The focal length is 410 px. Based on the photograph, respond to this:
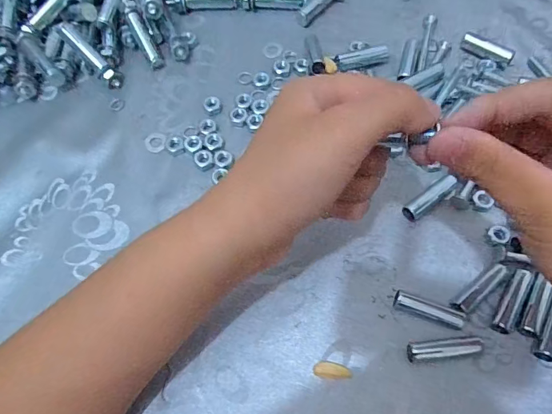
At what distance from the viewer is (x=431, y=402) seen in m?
0.219

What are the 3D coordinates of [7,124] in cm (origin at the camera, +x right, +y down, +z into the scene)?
(-19.4, -5.9, 30.3)

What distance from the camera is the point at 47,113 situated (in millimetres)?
310

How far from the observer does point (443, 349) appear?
22.3cm

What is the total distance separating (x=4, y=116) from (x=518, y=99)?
329 mm

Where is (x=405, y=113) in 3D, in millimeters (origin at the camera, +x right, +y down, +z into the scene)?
(51, -36, 167)

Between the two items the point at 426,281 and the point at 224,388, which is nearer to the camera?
the point at 224,388

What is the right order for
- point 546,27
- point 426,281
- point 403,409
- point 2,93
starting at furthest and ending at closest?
1. point 546,27
2. point 2,93
3. point 426,281
4. point 403,409

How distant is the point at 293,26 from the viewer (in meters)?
0.344

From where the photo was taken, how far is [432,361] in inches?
8.96

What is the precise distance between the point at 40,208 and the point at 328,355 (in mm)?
210

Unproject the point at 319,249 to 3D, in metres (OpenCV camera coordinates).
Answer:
(0.028, 0.028, 0.262)

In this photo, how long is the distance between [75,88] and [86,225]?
117 mm

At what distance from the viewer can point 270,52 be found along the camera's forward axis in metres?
0.335

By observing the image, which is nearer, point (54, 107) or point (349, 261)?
point (349, 261)

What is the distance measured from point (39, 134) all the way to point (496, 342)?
33.0cm

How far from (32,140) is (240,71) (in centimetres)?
15.9

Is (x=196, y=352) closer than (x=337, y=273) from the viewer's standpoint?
Yes

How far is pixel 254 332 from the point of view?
0.778 feet

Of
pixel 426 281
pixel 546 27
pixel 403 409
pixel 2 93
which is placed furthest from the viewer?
pixel 546 27

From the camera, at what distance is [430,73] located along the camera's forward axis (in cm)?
30.9

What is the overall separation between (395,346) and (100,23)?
0.312 metres

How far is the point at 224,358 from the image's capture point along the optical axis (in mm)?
230
